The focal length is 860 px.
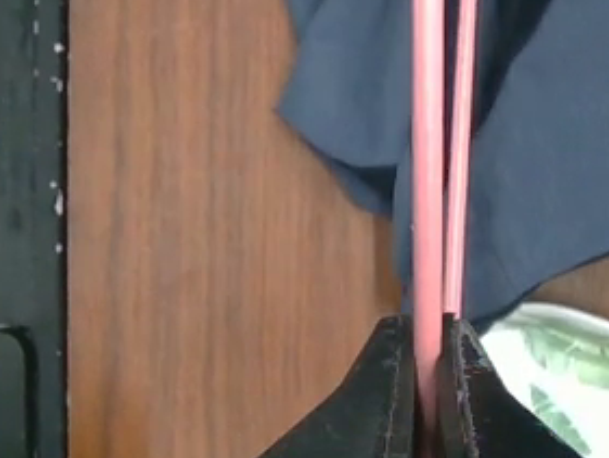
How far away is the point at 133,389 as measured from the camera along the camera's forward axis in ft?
1.085

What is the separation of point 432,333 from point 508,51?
177 mm

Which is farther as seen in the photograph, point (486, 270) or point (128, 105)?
point (128, 105)

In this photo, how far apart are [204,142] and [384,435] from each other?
0.245 m

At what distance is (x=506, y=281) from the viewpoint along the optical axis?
26.7 centimetres

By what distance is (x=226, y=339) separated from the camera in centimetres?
32.9

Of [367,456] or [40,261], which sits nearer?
[367,456]

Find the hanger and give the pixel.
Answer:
(430,27)

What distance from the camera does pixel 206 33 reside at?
0.326 meters

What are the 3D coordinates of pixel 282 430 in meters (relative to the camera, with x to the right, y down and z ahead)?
(-0.008, 0.077, 0.330)

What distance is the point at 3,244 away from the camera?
12.88 inches

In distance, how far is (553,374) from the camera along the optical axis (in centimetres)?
32.2

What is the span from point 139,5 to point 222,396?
0.486 ft

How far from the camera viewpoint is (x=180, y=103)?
0.327 meters

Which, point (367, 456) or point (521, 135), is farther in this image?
point (521, 135)

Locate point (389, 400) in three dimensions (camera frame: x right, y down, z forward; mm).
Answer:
(10, 21, 103)

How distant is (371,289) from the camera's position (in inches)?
12.91

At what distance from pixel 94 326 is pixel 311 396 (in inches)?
3.32
